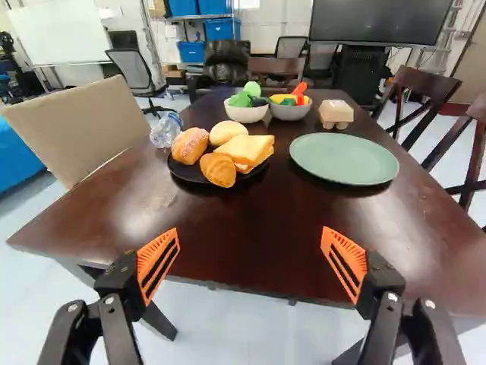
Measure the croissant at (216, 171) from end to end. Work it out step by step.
True span ≈ 6.5 cm
Opposite edges: (214, 184), (220, 153)
Apparent span = √((220 − 214)² + (184 − 153)²) = 32 px
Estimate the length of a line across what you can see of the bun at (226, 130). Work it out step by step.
True span ≈ 10.1 cm
Opposite edges: (209, 138), (242, 124)
Apparent span = √((242 − 209)² + (138 − 124)²) = 36 px
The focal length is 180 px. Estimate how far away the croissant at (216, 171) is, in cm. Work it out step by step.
Distance from the camera = focal length × true span ÷ apparent span = 180 × 6.5 ÷ 32 = 36.6 cm
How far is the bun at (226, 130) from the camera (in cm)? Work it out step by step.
Distance from the camera = focal length × true span ÷ apparent span = 180 × 10.1 ÷ 36 = 50.5 cm
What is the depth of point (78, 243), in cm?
27.3
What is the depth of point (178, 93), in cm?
377.4
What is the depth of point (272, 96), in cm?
69.5
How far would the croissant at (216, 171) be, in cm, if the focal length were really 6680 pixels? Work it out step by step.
Distance from the camera = focal length × true span ÷ apparent span = 6680 × 6.5 ÷ 32 = 1356.9 cm
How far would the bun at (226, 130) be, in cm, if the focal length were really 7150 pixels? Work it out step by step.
Distance from the camera = focal length × true span ÷ apparent span = 7150 × 10.1 ÷ 36 = 2006.0 cm
